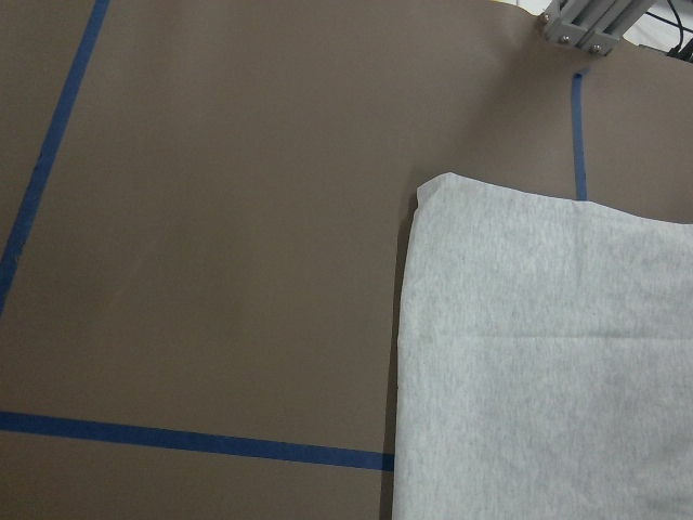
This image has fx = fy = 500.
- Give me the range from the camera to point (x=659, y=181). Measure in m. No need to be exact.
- Approx. 0.43 m
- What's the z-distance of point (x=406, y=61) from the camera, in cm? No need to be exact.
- Approx. 41 cm
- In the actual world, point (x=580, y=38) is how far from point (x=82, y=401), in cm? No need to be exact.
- Approx. 48 cm
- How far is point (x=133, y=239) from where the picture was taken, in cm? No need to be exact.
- Approx. 32 cm
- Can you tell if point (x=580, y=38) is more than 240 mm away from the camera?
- Yes
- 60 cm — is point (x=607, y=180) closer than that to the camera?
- Yes
